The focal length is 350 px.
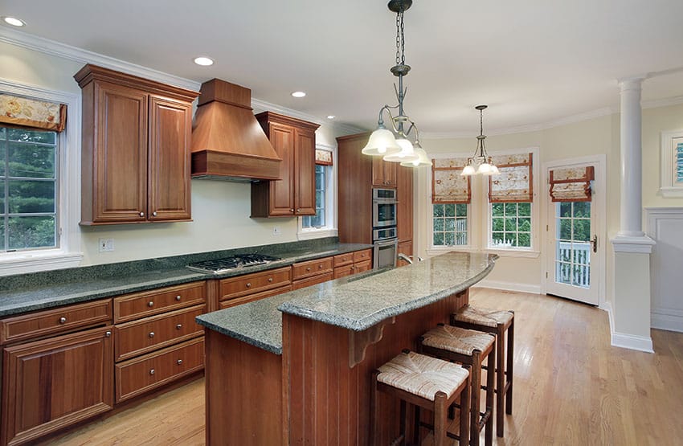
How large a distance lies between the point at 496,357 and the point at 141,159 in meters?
3.00

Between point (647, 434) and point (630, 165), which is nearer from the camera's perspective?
point (647, 434)

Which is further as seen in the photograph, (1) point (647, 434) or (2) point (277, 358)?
(1) point (647, 434)

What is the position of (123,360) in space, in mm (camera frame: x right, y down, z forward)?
(-1521, 958, 2455)

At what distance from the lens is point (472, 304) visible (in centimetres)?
495

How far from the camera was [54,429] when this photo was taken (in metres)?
2.16

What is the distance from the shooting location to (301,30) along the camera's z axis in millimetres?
2488

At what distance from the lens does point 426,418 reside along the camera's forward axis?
2148mm

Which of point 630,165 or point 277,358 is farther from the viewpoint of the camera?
point 630,165

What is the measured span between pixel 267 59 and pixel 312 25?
681 mm

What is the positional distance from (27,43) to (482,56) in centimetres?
341

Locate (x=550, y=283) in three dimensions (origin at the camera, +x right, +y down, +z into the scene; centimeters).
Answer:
(327, 94, 550)

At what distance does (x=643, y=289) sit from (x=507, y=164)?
112 inches

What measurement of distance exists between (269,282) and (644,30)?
3.60m

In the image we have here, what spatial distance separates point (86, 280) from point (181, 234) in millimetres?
871

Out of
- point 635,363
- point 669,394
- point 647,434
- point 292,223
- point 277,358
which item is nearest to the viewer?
point 277,358

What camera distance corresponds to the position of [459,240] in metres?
6.21

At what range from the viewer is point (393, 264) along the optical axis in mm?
5258

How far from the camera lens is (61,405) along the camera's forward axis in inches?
86.3

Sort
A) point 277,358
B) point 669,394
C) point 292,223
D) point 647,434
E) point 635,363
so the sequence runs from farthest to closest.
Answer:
point 292,223, point 635,363, point 669,394, point 647,434, point 277,358

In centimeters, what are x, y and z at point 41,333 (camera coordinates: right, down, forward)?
(-180, 66, 211)

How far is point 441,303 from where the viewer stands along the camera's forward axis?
237cm

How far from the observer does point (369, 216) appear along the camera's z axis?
484cm
